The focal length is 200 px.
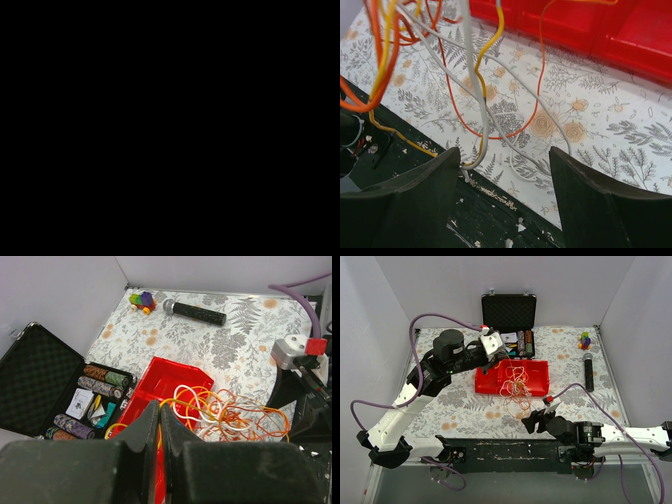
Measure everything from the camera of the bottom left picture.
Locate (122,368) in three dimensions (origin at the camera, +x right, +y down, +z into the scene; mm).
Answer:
(-136, -45, 707)

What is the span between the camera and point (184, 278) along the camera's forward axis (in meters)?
0.780

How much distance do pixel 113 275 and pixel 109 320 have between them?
7.38 inches

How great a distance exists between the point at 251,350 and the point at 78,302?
0.608 m

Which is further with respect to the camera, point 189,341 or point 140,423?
point 189,341

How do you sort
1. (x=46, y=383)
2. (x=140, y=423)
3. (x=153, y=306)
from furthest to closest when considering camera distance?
(x=153, y=306) > (x=46, y=383) > (x=140, y=423)

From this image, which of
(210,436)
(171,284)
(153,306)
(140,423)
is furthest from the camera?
(171,284)

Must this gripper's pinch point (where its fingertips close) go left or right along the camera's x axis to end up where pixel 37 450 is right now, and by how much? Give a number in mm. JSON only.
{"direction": "left", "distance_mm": 19}

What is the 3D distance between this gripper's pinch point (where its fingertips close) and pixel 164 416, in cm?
3.9

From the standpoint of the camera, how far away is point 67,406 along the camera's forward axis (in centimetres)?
66.6

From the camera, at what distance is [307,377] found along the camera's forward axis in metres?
0.271

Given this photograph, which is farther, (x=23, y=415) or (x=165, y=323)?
(x=165, y=323)

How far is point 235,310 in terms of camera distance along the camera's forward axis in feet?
2.226

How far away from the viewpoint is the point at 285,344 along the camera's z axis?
0.262 m

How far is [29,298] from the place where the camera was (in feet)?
1.900

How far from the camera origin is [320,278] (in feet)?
1.962

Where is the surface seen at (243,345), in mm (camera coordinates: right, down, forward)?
(247, -110, 613)

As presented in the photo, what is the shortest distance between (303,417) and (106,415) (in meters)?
0.493

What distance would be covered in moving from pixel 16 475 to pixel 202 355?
635 mm

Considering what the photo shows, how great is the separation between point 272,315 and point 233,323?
0.116 meters

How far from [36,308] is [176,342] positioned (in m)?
0.443

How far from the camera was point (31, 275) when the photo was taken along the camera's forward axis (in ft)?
1.865

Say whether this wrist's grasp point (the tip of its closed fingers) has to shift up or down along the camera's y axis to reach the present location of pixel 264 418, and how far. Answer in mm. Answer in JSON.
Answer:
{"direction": "down", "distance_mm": 74}

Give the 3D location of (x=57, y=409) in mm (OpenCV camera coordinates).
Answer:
(-340, 91, 661)

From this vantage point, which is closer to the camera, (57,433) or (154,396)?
(154,396)

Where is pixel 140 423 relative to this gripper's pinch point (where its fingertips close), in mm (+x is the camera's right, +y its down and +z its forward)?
(-9, 2, -51)

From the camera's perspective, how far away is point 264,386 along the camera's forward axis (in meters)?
0.542
